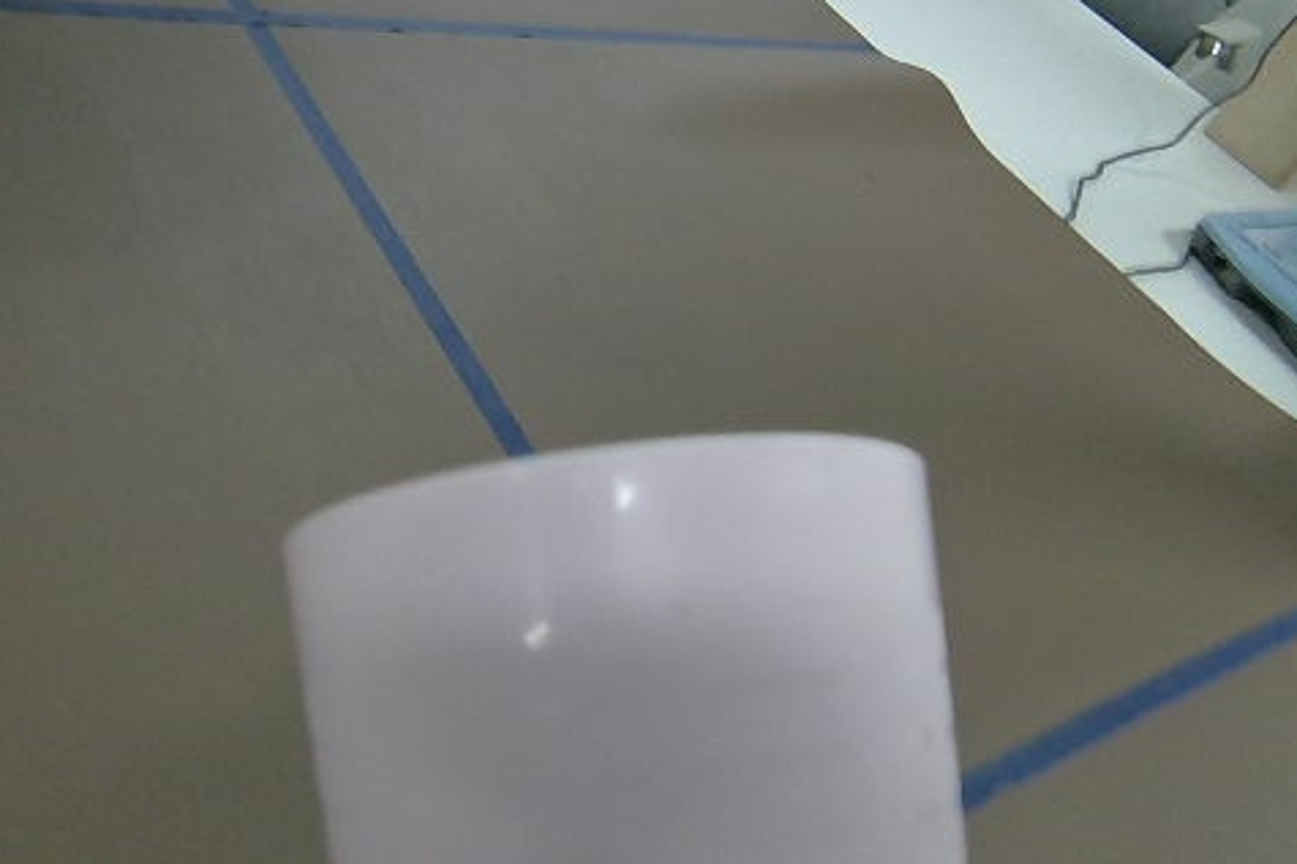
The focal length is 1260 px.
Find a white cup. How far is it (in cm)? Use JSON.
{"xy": [633, 729], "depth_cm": 11.0}
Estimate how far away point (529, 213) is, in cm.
49.4
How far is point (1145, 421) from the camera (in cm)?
54.7
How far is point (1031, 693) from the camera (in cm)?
39.8
